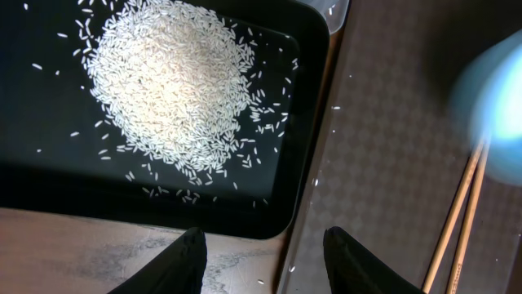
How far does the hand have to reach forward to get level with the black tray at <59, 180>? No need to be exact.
0.11 m
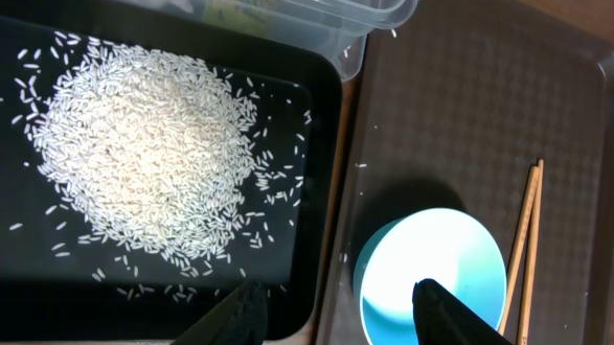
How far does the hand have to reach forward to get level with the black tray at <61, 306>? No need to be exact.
0.08 m
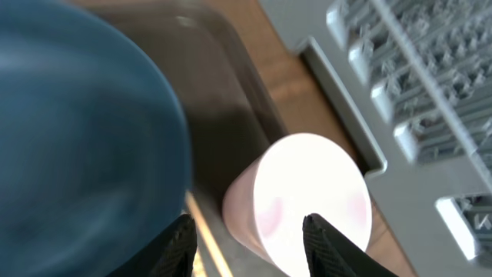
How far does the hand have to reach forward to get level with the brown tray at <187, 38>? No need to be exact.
0.18 m
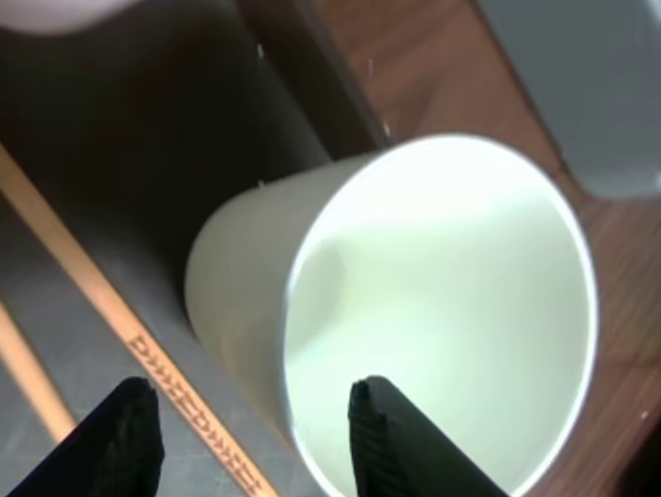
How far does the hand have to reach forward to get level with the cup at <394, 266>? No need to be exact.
0.08 m
